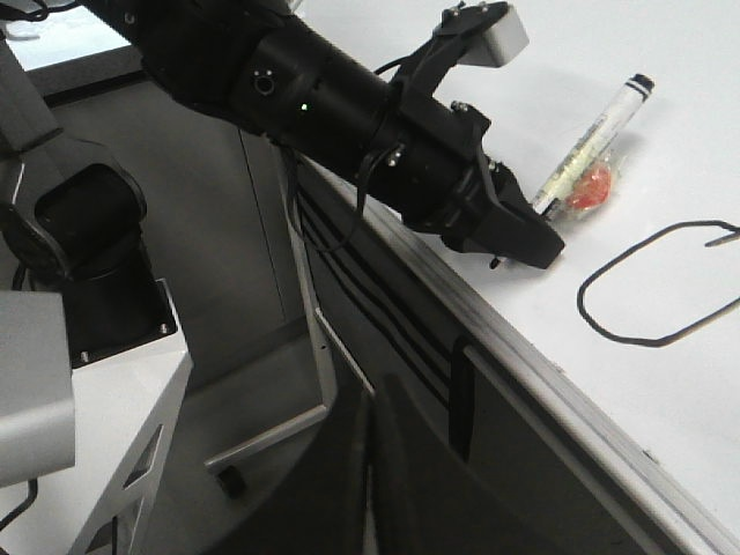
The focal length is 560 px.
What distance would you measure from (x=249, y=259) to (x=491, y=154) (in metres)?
0.881

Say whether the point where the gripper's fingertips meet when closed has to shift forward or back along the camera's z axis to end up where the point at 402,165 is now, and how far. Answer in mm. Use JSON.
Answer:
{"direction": "forward", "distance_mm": 167}

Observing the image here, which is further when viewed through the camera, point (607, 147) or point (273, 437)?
point (273, 437)

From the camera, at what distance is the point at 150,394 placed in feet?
1.620

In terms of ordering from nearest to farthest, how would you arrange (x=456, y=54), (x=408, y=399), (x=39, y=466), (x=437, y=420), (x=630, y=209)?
(x=408, y=399) < (x=39, y=466) < (x=456, y=54) < (x=630, y=209) < (x=437, y=420)

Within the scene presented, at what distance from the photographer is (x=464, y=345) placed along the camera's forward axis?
502mm

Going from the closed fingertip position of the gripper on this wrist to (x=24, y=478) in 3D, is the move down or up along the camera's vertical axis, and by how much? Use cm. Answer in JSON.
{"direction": "down", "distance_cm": 3.3}

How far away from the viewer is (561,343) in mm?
332

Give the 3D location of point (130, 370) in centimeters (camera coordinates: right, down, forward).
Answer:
(-21.4, 9.2, 49.9)

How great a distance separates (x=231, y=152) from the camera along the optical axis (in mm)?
1038

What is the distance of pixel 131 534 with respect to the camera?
0.510 m

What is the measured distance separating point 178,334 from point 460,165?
336 millimetres

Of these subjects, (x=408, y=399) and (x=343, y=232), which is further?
(x=343, y=232)

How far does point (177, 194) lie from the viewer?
1039 mm

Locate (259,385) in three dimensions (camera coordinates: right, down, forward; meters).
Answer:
(-0.282, 0.295, 1.390)

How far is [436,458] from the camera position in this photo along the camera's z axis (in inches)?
3.19

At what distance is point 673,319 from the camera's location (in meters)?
0.299

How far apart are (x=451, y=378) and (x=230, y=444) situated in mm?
892

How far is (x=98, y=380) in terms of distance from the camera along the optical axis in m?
0.494

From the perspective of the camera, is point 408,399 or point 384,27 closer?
point 408,399

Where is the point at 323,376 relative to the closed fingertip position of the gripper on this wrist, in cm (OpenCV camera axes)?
(-10.7, 19.8, 105.2)

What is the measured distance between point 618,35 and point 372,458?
1.236ft

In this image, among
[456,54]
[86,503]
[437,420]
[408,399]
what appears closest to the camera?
[408,399]

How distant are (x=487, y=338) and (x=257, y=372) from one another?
1.139 meters

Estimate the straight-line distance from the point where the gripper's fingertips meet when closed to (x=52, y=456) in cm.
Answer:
11.4

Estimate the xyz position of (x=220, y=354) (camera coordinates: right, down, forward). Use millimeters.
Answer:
(-365, 211, 1343)

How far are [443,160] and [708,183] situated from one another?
149 mm
